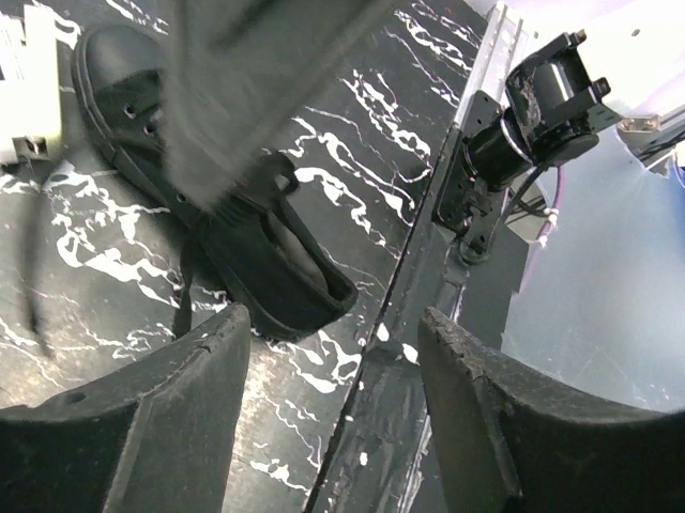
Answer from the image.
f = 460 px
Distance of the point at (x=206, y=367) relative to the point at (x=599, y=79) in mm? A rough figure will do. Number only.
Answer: 375
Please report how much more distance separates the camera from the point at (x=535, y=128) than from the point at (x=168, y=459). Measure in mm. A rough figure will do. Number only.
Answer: 311
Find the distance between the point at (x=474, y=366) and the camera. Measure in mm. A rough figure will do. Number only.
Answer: 95
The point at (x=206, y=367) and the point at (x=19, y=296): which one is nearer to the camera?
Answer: point at (x=206, y=367)
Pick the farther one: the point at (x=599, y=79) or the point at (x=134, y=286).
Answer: point at (x=599, y=79)
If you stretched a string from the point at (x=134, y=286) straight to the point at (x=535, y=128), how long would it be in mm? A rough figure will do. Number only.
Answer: 338
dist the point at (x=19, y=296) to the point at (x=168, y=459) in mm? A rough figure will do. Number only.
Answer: 237
